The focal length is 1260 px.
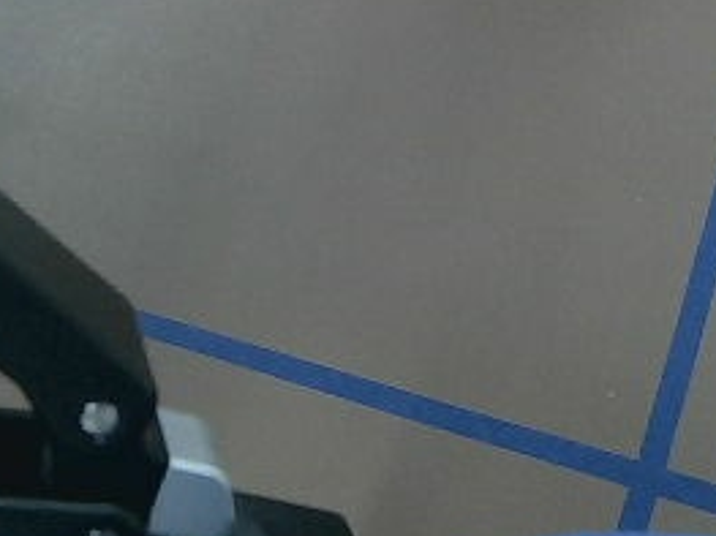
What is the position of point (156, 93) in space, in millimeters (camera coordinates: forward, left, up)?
(594, 95, 83)

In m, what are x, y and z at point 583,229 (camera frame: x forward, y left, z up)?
(0.500, -0.090, 0.015)

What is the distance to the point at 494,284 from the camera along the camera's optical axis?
50.1 cm

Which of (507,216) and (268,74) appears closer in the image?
(507,216)

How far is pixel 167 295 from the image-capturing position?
543 millimetres

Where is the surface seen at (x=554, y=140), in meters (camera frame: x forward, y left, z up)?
(0.521, -0.082, 0.053)

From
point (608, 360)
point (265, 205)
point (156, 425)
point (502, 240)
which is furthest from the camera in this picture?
point (265, 205)

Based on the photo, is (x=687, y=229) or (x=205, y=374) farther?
(x=205, y=374)

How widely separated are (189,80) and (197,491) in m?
0.43

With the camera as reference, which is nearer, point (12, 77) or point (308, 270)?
point (308, 270)

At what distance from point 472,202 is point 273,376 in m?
0.11

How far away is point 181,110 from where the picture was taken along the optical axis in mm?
584

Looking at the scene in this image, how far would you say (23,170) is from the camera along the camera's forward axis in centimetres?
59.6

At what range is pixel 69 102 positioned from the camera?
60.7cm

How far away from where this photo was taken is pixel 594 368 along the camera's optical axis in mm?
474

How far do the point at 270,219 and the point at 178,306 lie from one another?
2.14 inches

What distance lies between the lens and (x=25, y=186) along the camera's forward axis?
0.59 m

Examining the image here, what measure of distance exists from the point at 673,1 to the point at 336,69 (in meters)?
0.15

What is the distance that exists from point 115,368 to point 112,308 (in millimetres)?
14

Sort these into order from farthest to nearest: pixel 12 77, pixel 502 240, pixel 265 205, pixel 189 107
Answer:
1. pixel 12 77
2. pixel 189 107
3. pixel 265 205
4. pixel 502 240

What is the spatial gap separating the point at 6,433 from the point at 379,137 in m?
0.38

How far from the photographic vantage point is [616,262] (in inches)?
19.28

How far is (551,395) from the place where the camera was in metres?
0.47
